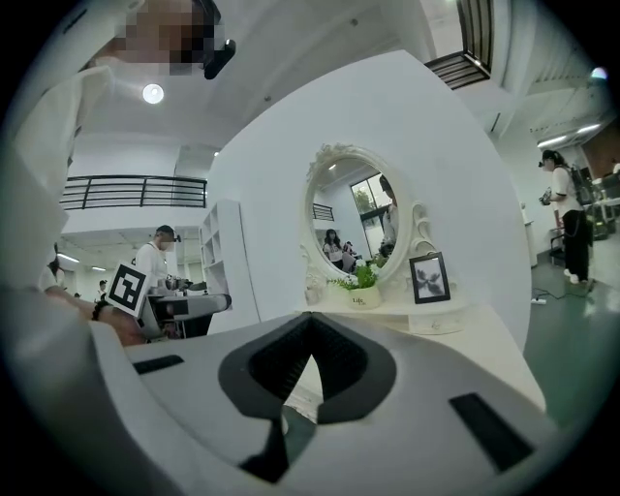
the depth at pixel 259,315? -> ~4.9ft.
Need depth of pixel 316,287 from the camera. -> ~2.5ft.
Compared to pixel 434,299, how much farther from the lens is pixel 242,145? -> ~4.2ft.
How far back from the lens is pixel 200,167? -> ~12.5ft.
